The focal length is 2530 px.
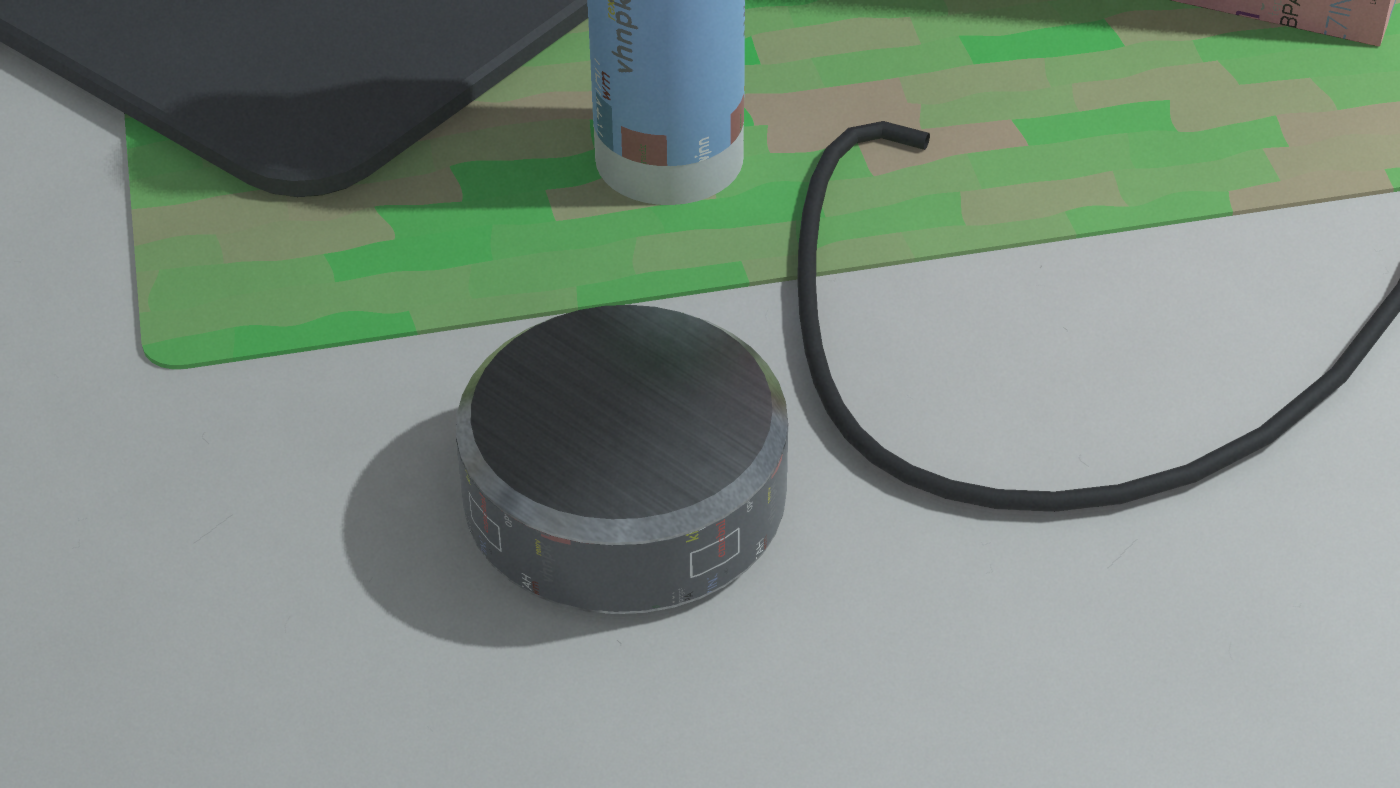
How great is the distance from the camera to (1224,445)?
674mm

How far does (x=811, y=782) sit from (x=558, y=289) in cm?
18.5

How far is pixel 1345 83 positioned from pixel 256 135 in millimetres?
337

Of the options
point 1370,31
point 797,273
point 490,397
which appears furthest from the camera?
point 1370,31

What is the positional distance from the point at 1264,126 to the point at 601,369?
0.245 m

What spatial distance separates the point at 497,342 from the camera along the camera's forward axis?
2.342 feet

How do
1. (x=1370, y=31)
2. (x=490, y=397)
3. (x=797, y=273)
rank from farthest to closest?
1. (x=1370, y=31)
2. (x=797, y=273)
3. (x=490, y=397)

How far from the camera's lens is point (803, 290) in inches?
28.27

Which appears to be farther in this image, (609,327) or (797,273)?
(797,273)

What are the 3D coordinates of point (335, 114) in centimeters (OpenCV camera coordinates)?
(-11.0, -8.5, 76.8)

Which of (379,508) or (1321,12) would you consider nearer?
(379,508)

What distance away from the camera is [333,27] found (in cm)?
79.9

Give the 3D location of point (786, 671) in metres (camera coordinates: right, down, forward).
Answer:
(0.021, 0.069, 0.629)

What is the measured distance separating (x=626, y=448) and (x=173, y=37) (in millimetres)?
251

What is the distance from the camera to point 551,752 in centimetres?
61.2

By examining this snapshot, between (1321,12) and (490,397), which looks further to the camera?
(1321,12)

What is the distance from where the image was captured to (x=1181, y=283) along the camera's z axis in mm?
729

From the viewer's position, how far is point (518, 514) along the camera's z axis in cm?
62.4

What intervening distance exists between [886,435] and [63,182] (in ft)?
0.871

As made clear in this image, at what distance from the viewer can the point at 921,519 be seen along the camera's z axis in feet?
2.182

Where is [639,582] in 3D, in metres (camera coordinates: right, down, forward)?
(-0.015, 0.047, 0.629)

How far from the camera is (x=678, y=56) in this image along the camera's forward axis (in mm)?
714

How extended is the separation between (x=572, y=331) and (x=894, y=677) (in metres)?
0.125
